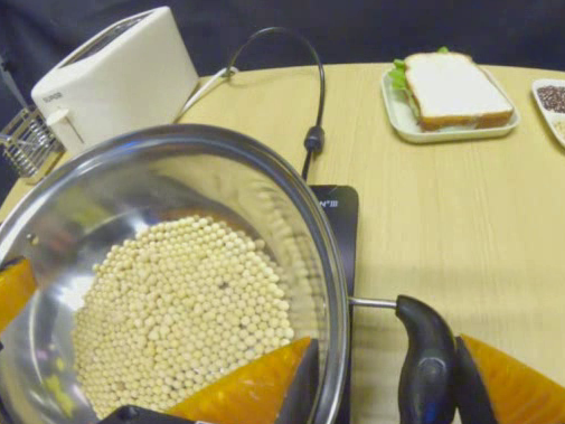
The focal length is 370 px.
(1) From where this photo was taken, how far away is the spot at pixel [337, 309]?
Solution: Approx. 13.8 cm
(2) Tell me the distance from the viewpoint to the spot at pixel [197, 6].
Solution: Approx. 51.5 cm
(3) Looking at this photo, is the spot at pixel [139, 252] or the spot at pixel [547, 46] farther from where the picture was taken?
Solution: The spot at pixel [547, 46]
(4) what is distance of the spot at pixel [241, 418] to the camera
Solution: Approx. 9.1 cm
